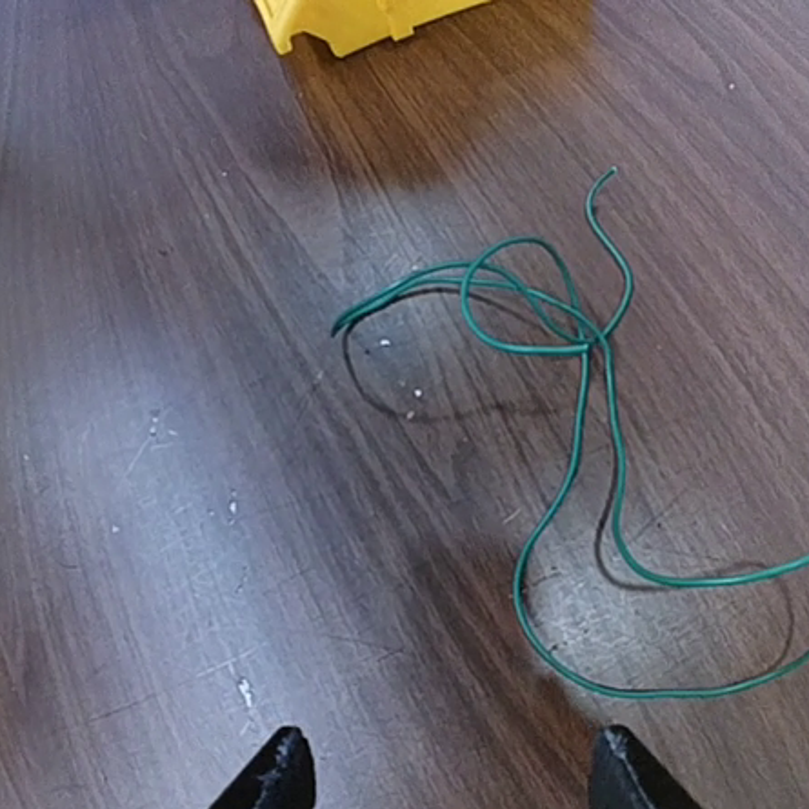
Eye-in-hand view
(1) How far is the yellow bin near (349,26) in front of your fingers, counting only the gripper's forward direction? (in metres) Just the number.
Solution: 0.227
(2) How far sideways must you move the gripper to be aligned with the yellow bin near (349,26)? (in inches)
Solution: left by 1.7
